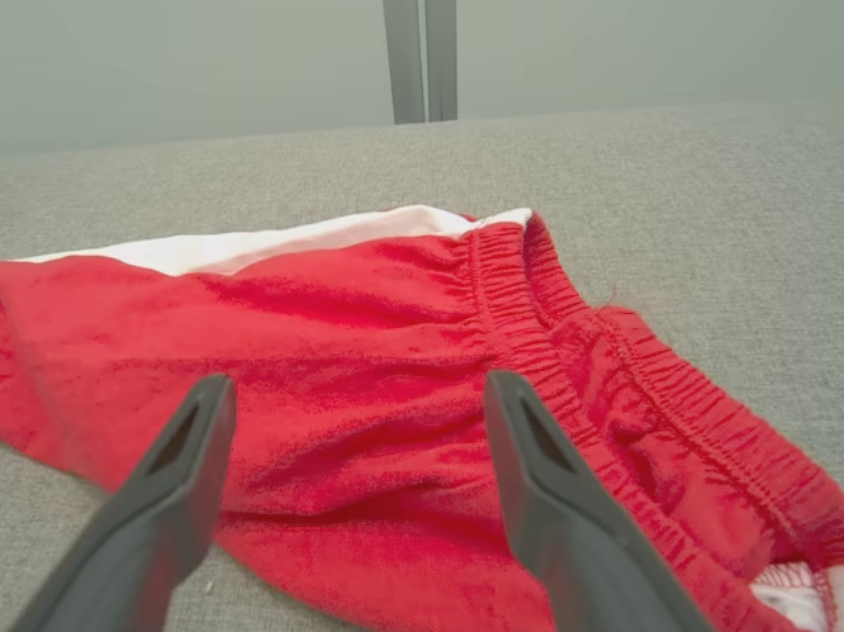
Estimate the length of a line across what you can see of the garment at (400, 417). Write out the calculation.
True size ≈ 13.8 cm
Endpoints: (326, 610), (477, 222)
Size in pixels = √((477 − 326)² + (610 − 222)²) = 416 px
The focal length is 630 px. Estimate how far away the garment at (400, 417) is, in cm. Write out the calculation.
Distance = focal length × true size / size in pixels = 630 × 13.8 / 416 = 20.9 cm
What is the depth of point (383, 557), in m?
0.174
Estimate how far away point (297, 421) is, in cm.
18.0
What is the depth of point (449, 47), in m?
0.675
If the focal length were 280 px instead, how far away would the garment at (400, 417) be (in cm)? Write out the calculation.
Distance = focal length × true size / size in pixels = 280 × 13.8 / 416 = 9.3 cm
